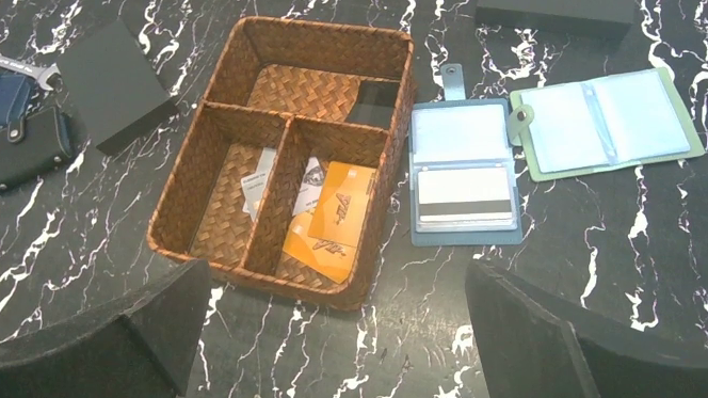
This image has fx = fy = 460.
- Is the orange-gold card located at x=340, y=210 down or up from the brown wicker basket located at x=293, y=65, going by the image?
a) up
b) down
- b
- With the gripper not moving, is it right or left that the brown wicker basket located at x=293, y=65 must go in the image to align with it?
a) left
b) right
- b
